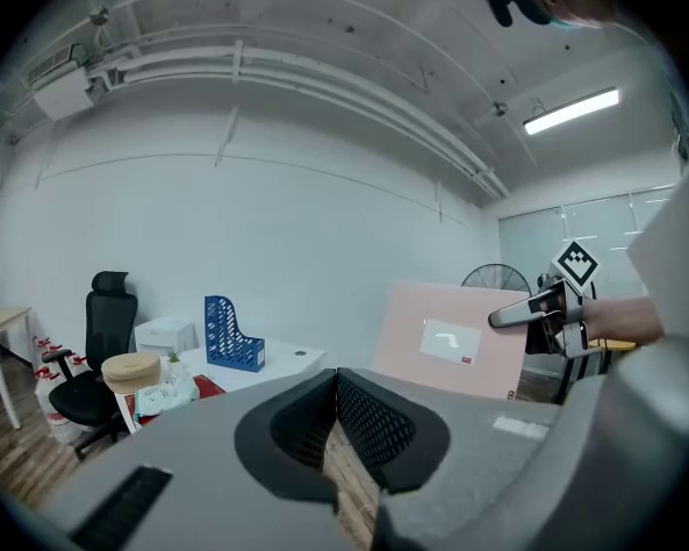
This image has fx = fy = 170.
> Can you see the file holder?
yes
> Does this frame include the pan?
no
